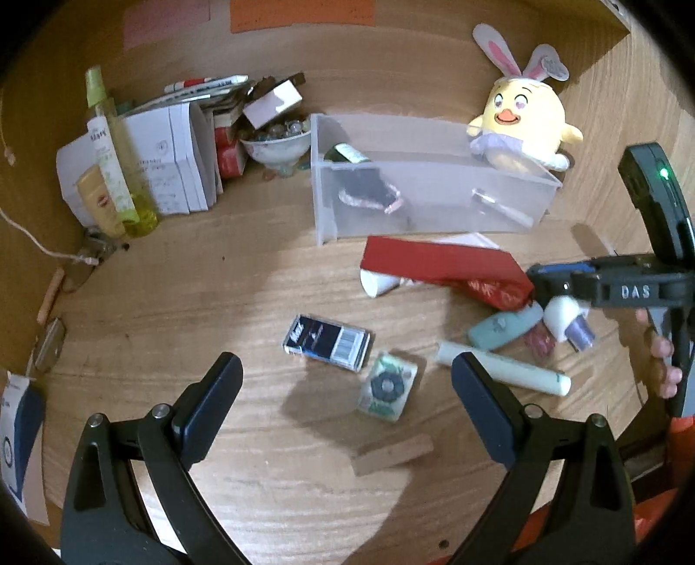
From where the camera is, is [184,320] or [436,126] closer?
[184,320]

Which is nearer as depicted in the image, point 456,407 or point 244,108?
point 456,407

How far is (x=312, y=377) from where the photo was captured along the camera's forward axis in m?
0.155

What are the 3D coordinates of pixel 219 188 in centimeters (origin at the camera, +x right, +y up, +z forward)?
(-16.2, 11.7, 29.6)

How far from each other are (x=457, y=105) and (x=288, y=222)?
0.375 m

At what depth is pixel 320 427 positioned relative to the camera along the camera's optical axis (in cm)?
13.4

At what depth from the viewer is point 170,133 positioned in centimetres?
19.5

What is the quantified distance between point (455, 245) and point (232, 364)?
0.182 metres

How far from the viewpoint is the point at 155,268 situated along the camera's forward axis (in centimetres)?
21.5

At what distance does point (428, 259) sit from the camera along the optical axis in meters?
0.186

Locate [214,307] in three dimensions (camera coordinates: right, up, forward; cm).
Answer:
(-10.3, -2.1, 18.8)

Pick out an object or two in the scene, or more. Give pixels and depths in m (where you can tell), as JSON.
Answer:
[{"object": "small green packet", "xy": [387, 387], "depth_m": 0.139}, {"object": "pale green stick", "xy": [504, 370], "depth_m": 0.141}, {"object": "tube", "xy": [569, 322], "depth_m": 0.144}, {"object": "spray bottle", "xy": [113, 152]}, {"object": "teal case", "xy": [504, 328], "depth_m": 0.161}, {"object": "yellow plush chick", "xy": [521, 126], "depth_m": 0.277}]

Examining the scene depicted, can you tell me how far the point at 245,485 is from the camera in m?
0.107

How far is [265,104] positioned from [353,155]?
14.7 cm

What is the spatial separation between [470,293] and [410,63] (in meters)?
0.379

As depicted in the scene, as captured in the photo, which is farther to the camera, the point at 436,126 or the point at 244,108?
the point at 436,126

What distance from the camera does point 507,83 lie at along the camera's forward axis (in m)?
0.271

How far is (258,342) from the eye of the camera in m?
0.170
